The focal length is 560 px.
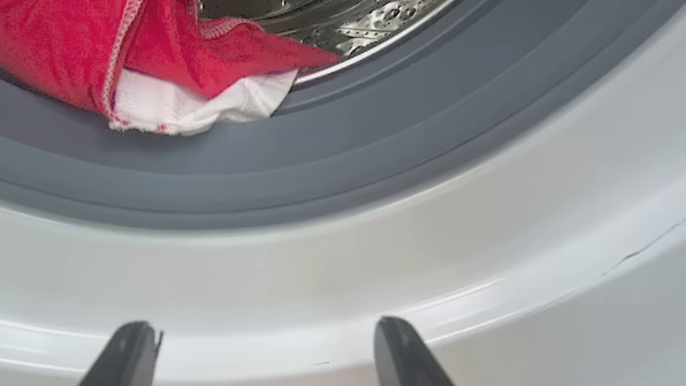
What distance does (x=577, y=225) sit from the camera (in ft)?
0.803

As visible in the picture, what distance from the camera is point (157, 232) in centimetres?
22.6

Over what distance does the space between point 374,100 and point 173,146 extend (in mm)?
80

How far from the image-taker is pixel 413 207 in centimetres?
23.8

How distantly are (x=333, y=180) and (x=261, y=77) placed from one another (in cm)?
4.8

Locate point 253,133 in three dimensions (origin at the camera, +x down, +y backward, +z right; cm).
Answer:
(-2.3, -22.0, -3.5)

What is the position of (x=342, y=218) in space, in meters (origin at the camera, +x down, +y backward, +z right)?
(0.011, -0.240, -0.001)

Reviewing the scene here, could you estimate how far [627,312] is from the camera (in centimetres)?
26.0

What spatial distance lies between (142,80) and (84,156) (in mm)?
37

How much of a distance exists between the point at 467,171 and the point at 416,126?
28 mm

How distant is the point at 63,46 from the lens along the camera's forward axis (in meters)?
0.200

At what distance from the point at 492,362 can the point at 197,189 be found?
0.169 m

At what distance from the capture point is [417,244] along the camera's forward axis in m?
0.250

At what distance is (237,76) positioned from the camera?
0.706ft

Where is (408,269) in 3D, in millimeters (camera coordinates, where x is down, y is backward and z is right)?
(35, -258, 29)

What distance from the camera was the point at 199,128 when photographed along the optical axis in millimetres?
213

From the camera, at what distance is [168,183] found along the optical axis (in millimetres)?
222

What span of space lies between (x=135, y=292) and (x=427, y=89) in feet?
0.486
